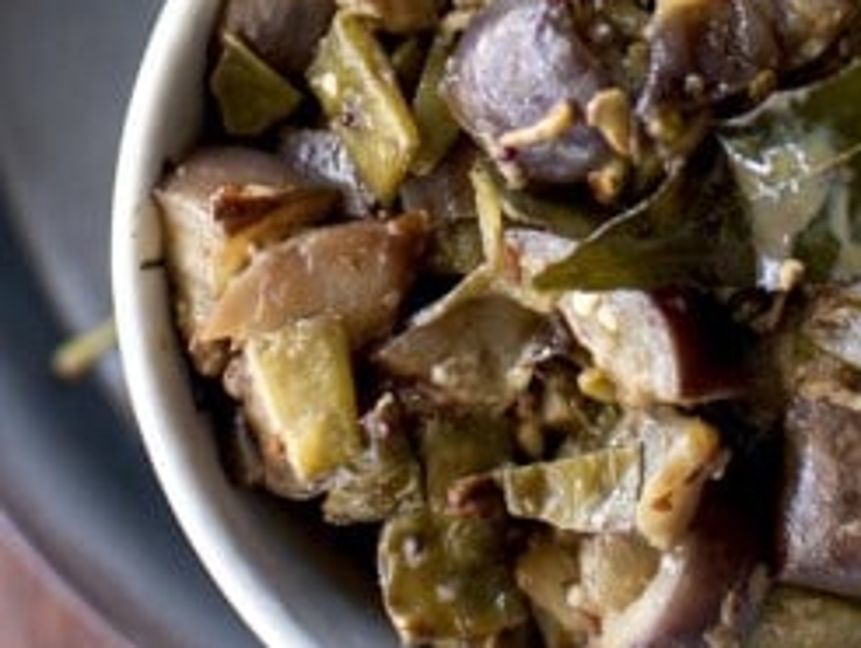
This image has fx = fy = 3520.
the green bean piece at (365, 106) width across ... 7 millimetres
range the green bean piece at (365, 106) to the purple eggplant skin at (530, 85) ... 21 millimetres
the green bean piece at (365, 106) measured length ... 17 millimetres
